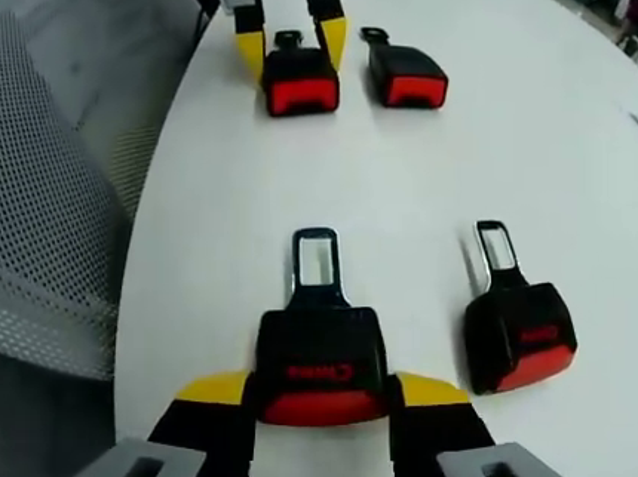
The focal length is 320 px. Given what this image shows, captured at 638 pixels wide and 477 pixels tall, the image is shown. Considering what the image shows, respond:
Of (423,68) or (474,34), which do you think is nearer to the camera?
(423,68)

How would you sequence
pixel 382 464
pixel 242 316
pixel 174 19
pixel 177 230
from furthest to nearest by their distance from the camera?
pixel 174 19, pixel 177 230, pixel 242 316, pixel 382 464

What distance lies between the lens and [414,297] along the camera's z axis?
0.150 meters

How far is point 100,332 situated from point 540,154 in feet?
1.094

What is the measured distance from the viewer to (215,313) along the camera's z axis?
0.475 feet

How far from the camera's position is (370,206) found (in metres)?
0.177

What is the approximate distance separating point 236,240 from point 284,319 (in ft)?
0.199

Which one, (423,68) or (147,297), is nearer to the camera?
(147,297)

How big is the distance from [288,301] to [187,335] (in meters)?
0.053

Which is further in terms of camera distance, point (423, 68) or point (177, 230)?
point (423, 68)

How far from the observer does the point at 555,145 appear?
21.4cm

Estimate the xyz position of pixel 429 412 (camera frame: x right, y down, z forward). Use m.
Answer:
(0.033, 0.052, 0.079)

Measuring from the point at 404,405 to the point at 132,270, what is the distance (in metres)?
0.152

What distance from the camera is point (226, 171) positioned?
0.623ft

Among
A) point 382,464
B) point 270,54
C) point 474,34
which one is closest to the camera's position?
point 382,464

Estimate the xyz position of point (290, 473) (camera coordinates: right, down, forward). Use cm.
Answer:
(-1.2, 10.2, 10.8)

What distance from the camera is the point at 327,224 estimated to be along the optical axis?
0.561 feet

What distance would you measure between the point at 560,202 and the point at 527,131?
0.078 meters

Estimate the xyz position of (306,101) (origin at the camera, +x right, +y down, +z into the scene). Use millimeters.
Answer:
(-8, -95, 204)

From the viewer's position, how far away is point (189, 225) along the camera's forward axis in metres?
0.170

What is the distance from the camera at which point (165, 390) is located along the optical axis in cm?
12.4

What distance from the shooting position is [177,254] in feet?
0.526

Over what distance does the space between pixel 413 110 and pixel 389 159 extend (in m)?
0.063
